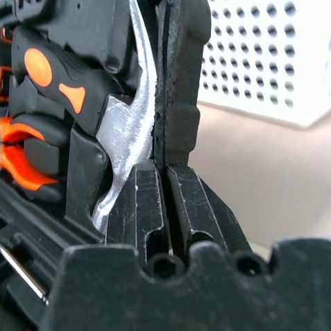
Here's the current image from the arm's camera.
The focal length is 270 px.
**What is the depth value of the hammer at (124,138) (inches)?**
Looks like 4.3in.

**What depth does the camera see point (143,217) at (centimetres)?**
Looks like 6.5cm.

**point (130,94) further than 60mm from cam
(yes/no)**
Yes.

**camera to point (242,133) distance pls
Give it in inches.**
About 10.4in.

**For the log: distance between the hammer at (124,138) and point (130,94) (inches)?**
Just about 0.8in.

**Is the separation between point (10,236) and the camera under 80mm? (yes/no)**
No.

